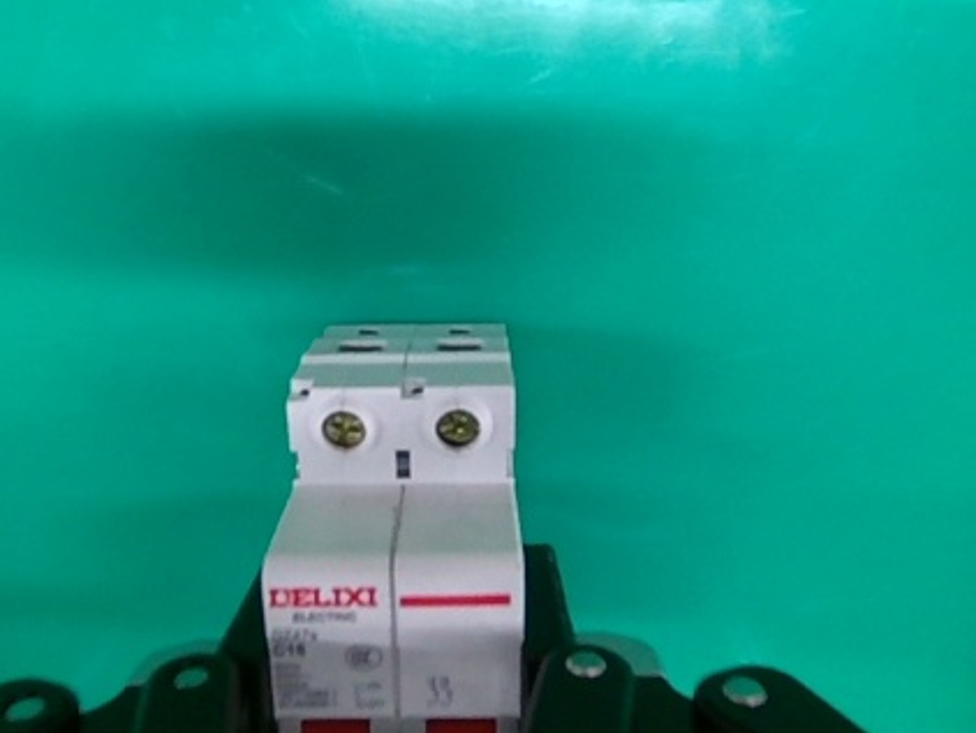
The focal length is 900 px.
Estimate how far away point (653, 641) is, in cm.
19.8
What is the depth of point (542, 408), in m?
0.185
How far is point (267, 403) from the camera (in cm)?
18.6
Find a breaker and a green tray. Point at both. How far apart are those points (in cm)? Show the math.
Breaker: pixel (394, 572), depth ≈ 12.5 cm
Green tray: pixel (167, 45), depth ≈ 16.9 cm
Gap in the image plane ≈ 9.7 cm
Depth gap = 16.9 − 12.5 = 4.4 cm
Total distance = √(gap in the image plane² + depth gap²) = √(9.7² + 4.4²) = 10.7 cm
